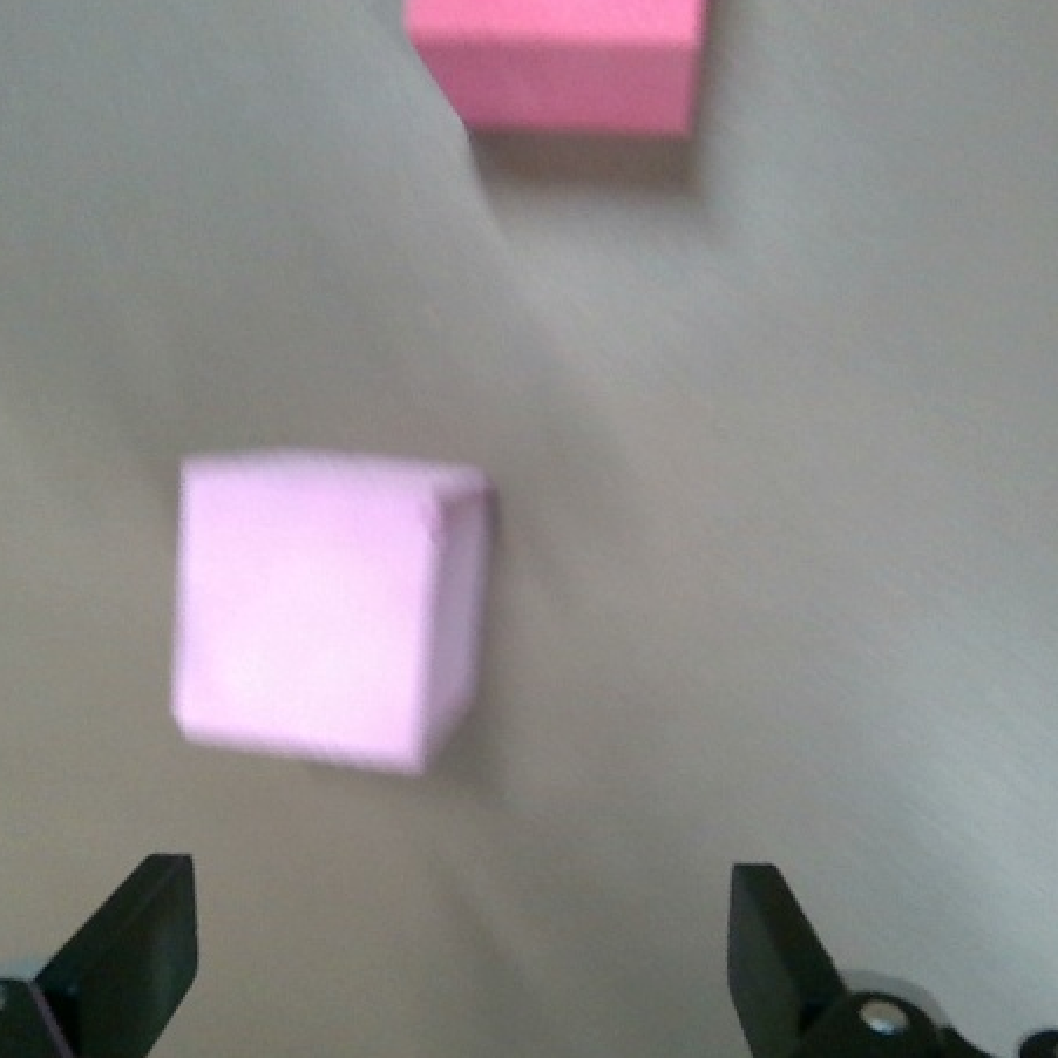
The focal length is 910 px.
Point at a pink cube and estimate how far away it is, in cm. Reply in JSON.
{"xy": [521, 62], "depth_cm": 18.7}
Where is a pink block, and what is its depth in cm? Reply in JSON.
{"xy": [329, 578], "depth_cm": 20.2}
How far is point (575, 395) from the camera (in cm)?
24.7
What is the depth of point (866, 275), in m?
0.231
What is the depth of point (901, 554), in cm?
24.0
